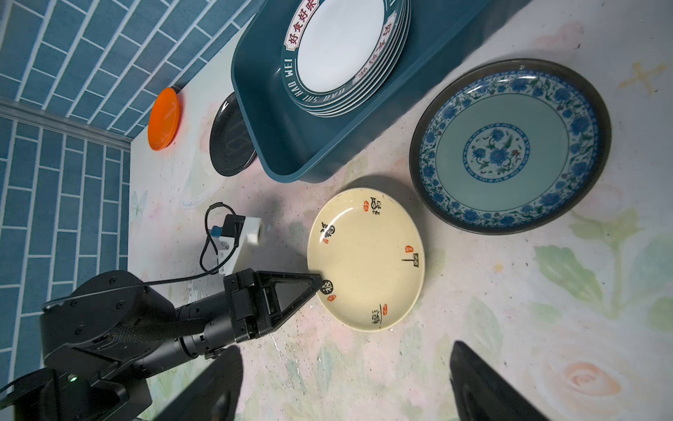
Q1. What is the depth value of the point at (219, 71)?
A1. 51.1 centimetres

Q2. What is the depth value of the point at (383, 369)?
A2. 26.7 centimetres

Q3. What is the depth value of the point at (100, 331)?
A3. 17.2 centimetres

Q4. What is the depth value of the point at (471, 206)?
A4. 23.3 centimetres

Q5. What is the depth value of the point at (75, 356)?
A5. 18.3 centimetres

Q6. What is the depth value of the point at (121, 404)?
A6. 20.8 centimetres

